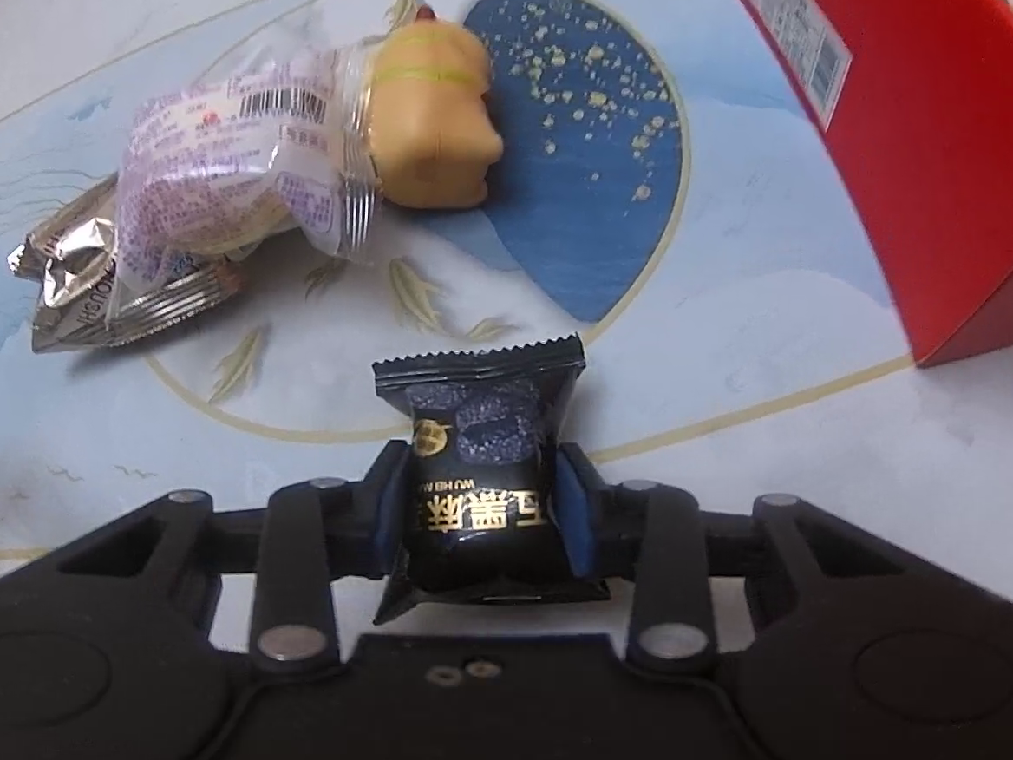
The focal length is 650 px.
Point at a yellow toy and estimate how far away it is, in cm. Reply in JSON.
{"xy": [431, 113], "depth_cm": 19.9}
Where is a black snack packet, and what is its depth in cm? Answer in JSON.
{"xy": [479, 416], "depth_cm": 14.2}
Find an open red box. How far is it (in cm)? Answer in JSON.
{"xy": [934, 130], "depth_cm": 14.6}
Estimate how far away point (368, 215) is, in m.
0.192
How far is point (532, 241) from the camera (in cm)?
22.2
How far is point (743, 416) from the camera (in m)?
0.183
